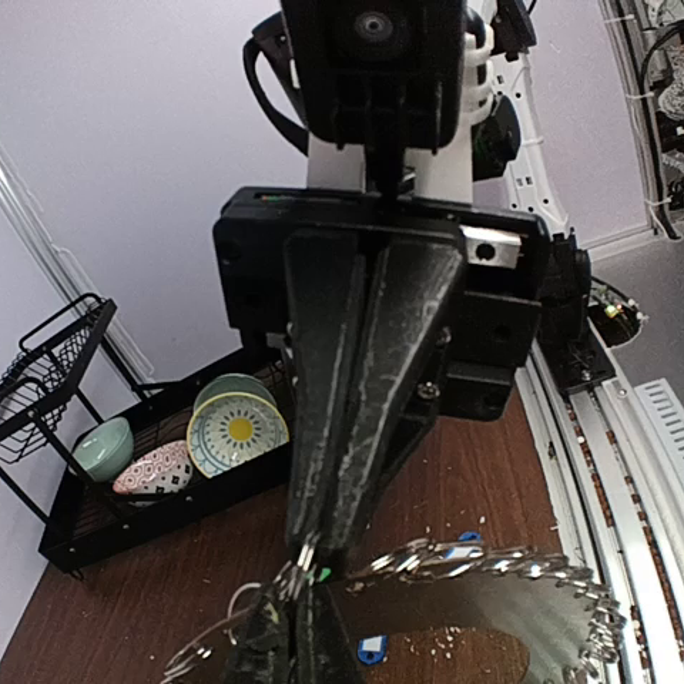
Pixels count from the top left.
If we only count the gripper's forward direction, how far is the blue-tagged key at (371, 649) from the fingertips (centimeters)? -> 14.7 centimeters
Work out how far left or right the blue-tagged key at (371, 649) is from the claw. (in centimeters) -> right: 6.5 centimeters
